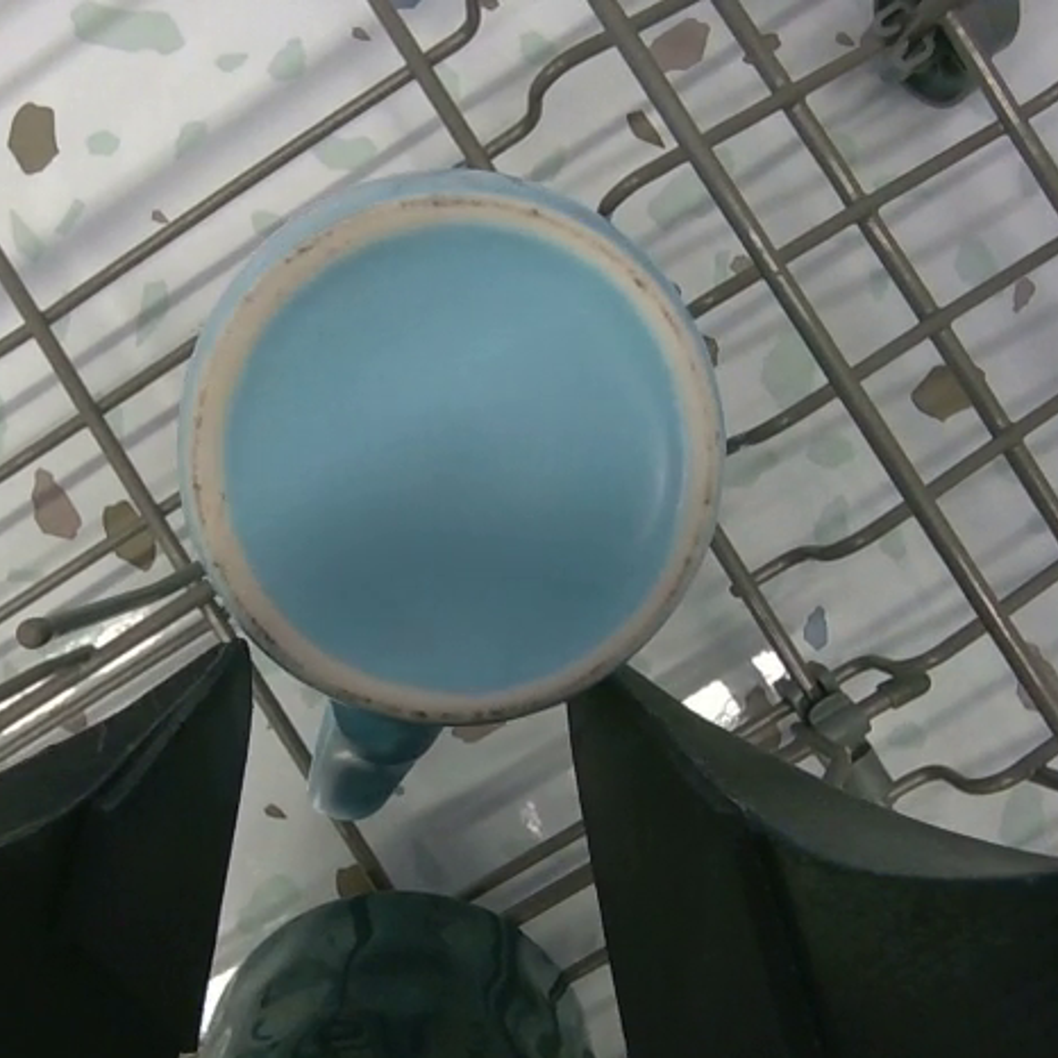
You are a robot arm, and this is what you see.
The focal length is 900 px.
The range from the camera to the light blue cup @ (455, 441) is 3.8 inches.
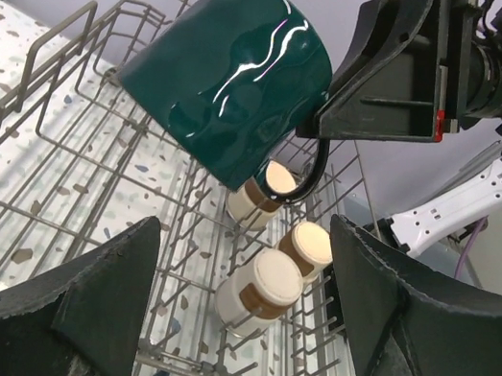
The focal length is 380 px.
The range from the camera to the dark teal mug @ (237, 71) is 6.5 inches.
